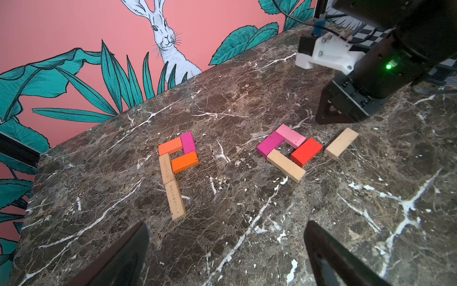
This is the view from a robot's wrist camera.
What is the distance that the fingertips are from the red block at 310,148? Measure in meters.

About 0.300 m from the red block at 310,148.

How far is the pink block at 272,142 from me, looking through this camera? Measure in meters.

Estimated at 0.360 m.

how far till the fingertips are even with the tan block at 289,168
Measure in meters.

Around 0.197 m forward.

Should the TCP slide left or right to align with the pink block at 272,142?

Right, no doubt.

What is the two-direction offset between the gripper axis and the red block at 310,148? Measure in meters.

The alignment correction needed for the red block at 310,148 in the tool frame is 0.179 m right and 0.080 m down.

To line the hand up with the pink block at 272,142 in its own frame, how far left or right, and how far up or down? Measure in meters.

The sideways and vertical offset from the gripper's axis to the pink block at 272,142 is 0.107 m right and 0.081 m down.

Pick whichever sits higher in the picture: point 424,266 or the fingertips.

The fingertips are higher in the picture.

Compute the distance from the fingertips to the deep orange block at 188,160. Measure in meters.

Distance is 0.289 m.

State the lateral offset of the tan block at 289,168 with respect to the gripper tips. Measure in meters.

0.129 m right to line up with the tan block at 289,168.

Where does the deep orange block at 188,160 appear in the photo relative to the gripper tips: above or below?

In the photo, the deep orange block at 188,160 is above the gripper tips.

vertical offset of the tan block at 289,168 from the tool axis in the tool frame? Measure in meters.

The up/down offset of the tan block at 289,168 from the tool axis, in the gripper's frame, is 0.105 m down.

